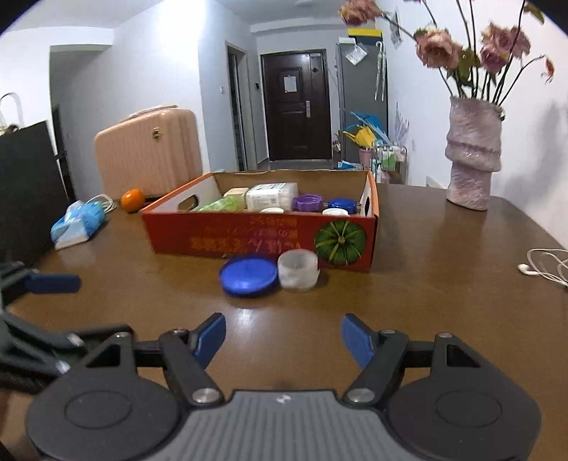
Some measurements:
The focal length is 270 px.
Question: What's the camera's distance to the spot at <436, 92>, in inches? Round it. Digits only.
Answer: 41

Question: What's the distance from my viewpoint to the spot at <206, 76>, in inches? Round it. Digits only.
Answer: 95

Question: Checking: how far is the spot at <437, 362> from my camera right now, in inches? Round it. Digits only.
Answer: 3

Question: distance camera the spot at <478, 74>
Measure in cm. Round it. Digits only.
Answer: 31

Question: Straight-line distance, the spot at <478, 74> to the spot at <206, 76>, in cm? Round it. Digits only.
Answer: 297

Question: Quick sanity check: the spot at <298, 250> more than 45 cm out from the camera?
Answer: no

